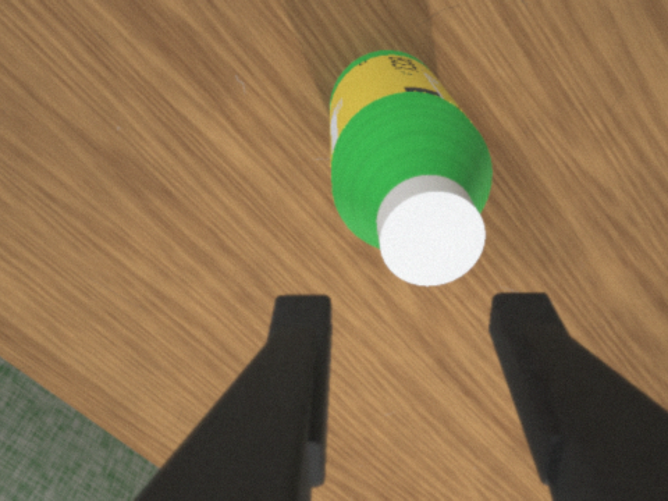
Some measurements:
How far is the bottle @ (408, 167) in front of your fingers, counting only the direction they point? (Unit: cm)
8.1 cm.

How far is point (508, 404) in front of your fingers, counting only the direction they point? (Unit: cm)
21.2 cm.

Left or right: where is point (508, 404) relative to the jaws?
Right.

